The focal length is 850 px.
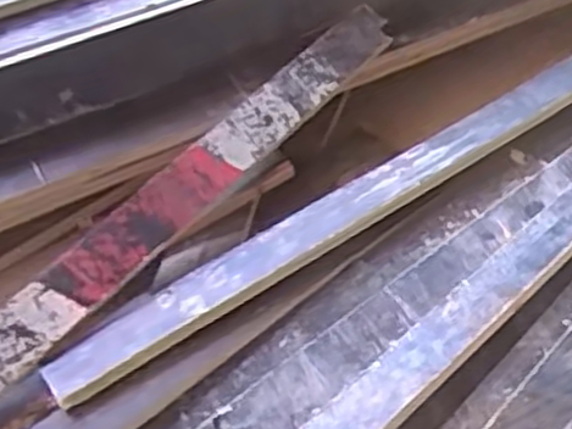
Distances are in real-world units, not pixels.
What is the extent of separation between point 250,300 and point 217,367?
5.9cm

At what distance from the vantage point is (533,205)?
761 mm

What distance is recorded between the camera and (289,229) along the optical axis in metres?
0.765

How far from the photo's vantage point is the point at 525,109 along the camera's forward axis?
32.72 inches

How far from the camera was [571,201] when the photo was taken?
75.2cm

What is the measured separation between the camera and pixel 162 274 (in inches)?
30.67

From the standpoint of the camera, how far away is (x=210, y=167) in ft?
2.567

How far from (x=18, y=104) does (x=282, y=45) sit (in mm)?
236

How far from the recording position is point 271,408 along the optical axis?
664 mm

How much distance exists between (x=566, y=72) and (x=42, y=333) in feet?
1.775

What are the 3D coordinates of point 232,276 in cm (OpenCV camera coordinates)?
(-3.9, 5.0, 73.9)

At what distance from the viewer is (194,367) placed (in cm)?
70.9

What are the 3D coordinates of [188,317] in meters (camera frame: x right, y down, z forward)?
(-0.072, 0.081, 0.720)

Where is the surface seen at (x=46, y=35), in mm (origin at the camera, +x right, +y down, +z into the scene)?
(-209, -164, 839)

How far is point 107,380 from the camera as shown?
697 mm

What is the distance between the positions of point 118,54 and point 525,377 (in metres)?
0.463
